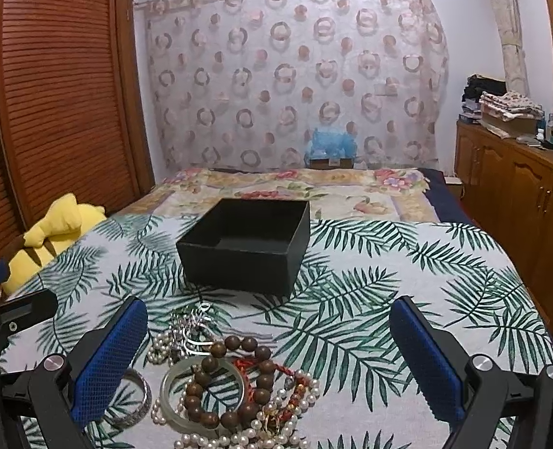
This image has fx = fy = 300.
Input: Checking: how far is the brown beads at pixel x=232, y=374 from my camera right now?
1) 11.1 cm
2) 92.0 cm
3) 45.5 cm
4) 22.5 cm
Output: 4) 22.5 cm
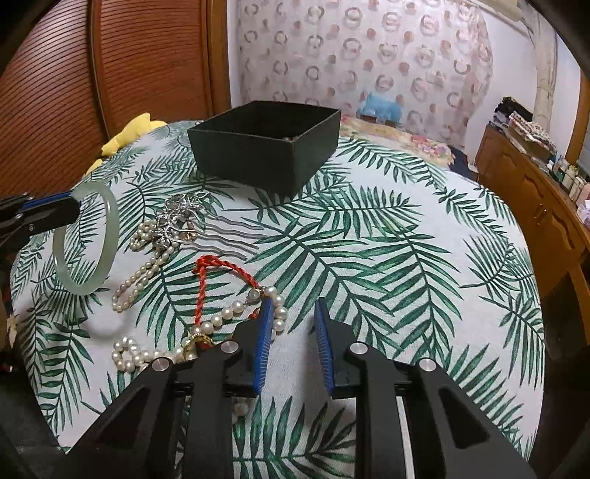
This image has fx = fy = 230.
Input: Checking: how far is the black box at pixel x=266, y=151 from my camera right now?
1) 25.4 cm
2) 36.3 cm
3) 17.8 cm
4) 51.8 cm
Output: 3) 17.8 cm
